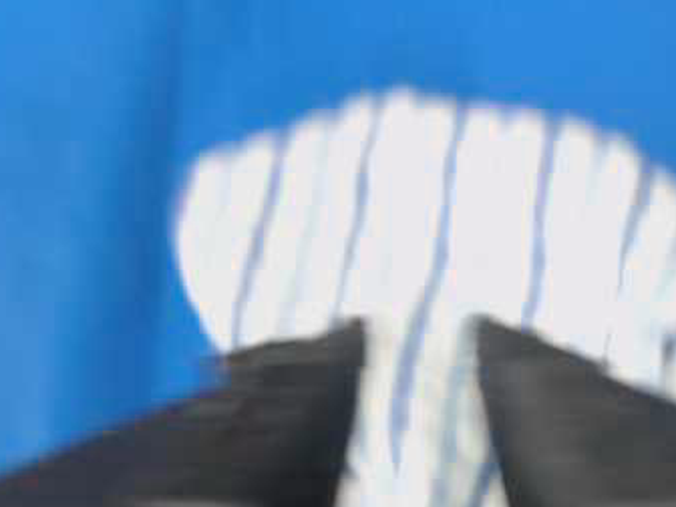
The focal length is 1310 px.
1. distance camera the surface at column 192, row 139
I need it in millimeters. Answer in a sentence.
The depth is 410 mm.
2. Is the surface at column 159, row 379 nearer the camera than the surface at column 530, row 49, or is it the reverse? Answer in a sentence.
The surface at column 159, row 379 sits closer.
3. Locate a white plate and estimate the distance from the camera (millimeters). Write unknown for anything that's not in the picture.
unknown
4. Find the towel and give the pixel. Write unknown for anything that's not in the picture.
column 566, row 250
